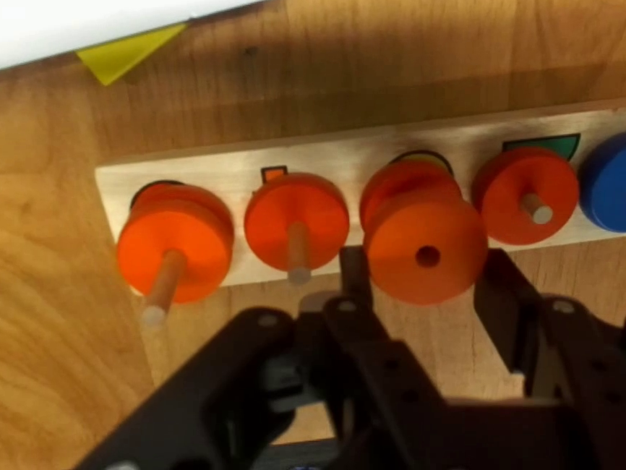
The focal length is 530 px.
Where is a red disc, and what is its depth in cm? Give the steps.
Position in the image: (509, 191)
Edges: (506, 150), (546, 238)
Size in pixels = sqrt((546 - 506)**2 + (238 - 150)**2) = 97 px
Actual size ~ 3.5 cm
Depth = focal length * actual size / size in pixels = 530 * 3.5 / 97 = 19.1 cm
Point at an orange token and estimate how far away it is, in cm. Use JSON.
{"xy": [401, 259], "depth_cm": 15.9}
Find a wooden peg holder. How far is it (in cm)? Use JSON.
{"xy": [337, 155], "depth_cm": 18.1}
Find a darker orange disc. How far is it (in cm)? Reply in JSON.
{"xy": [391, 185], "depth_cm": 17.4}
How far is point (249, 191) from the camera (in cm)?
18.5
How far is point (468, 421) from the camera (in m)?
0.085
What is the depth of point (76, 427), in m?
0.245
